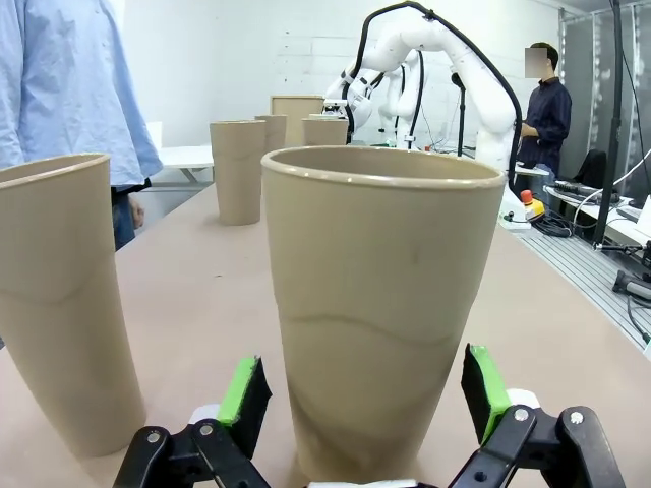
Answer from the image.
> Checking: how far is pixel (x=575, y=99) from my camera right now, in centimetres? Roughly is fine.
Measured from the camera, pixel (x=575, y=99) is 328 centimetres away.
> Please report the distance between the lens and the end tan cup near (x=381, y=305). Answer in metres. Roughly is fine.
The end tan cup near (x=381, y=305) lies at roughly 0.11 metres from the camera.
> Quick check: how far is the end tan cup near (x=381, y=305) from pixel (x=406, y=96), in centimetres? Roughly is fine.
The vector from the end tan cup near (x=381, y=305) to pixel (x=406, y=96) has a length of 234 centimetres.
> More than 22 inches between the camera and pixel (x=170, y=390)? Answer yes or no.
No
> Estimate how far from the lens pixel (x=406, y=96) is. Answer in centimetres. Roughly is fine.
Pixel (x=406, y=96) appears at a camera distance of 217 centimetres.
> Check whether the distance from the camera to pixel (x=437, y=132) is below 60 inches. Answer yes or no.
No
